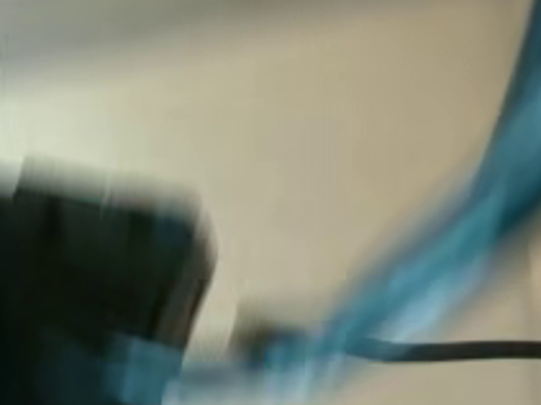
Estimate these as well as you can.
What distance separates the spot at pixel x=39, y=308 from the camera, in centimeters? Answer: 13.8 cm
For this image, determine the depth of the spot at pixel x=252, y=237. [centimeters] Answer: 103.0 cm
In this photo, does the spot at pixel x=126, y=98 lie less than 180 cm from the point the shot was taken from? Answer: Yes
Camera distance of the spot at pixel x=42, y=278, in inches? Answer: 5.5 in
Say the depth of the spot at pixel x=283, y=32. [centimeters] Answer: 107.6 cm
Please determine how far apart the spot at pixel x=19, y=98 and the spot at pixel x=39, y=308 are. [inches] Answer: 38.8 in
